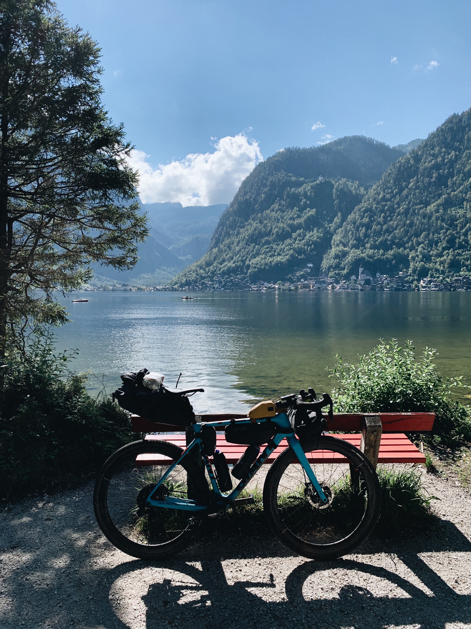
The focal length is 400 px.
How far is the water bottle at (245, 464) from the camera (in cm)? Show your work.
Endpoints: (257, 445), (235, 477)
True span: about 32.5 cm
Span in the image = sqrt((257 - 235)^2 + (477 - 445)^2) = 39 px
Distance = focal length * true span / span in the image = 400 * 32.5 / 39 = 333.3 cm
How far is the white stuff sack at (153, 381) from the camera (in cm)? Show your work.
Endpoints: (142, 380), (163, 380)
True span: about 17.1 cm
Span in the image = 163 - 142 = 21 px
Distance = focal length * true span / span in the image = 400 * 17.1 / 21 = 325.7 cm
